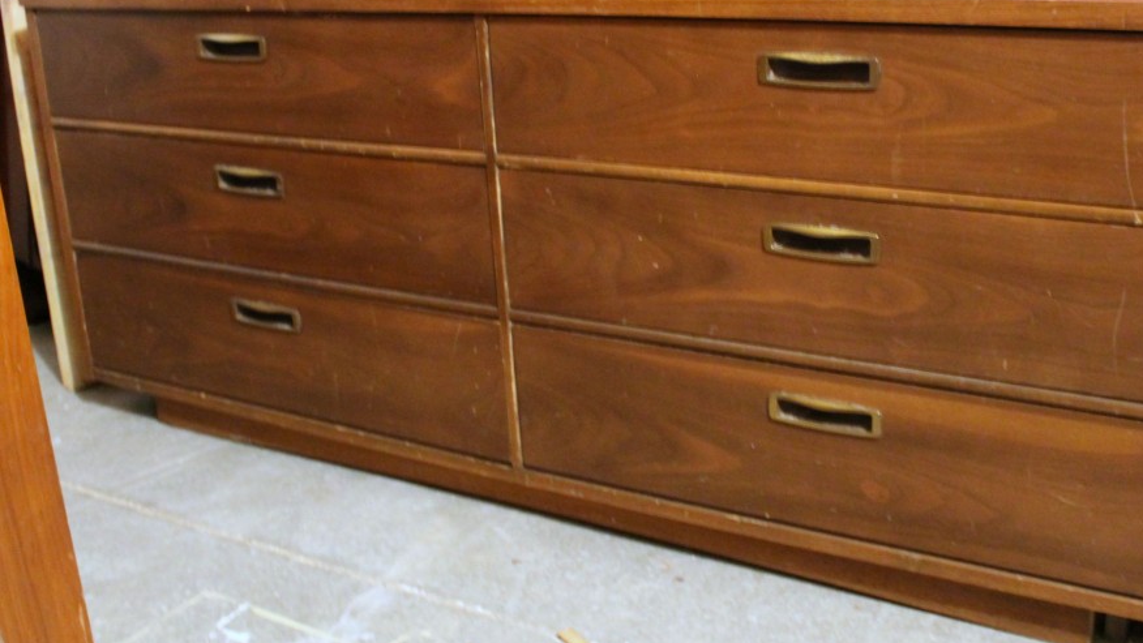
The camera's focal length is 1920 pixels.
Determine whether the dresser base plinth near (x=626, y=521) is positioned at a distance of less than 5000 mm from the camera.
yes

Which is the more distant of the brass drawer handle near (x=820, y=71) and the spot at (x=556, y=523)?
the spot at (x=556, y=523)

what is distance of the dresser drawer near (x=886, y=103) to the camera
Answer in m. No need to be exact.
1.77 m

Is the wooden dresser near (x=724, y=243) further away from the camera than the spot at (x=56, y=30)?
no

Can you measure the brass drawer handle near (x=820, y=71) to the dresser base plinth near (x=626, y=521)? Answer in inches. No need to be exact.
22 in

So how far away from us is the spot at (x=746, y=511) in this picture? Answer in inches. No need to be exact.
77 in

